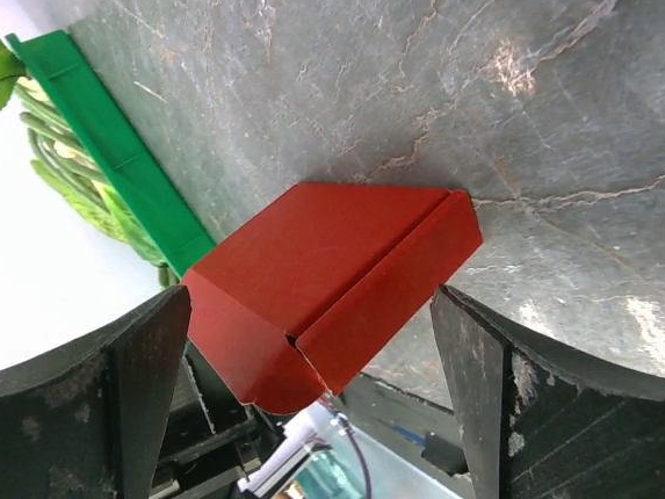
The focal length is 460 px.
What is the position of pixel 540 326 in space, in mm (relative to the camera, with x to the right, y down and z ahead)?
(79, 29, 176)

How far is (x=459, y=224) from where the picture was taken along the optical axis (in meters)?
0.163

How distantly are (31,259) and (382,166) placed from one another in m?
0.738

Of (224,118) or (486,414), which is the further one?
(224,118)

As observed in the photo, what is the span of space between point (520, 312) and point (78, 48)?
573 millimetres

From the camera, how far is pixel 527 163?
0.135m

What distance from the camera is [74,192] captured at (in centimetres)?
60.0

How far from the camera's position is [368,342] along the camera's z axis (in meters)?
0.152

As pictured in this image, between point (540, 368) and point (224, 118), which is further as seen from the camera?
point (224, 118)

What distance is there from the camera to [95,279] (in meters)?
0.761

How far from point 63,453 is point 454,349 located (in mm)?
96

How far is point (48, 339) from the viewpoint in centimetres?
72.8

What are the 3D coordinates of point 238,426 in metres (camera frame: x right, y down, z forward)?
(-0.054, 0.102, 0.261)

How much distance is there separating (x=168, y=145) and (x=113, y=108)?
0.442 feet

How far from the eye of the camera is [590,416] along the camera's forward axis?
2.64 inches

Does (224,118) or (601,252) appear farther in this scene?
(224,118)

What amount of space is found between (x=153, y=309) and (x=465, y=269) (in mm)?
126

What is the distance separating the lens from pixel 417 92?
0.497ft

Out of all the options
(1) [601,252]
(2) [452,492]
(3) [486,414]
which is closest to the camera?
(3) [486,414]

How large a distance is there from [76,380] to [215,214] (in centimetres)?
41.9

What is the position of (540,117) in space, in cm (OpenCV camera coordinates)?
(5.6, -3.6, 12.3)

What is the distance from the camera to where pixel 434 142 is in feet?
0.523

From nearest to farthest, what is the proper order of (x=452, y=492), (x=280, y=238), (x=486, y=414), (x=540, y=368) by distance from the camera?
(x=540, y=368) < (x=486, y=414) < (x=280, y=238) < (x=452, y=492)
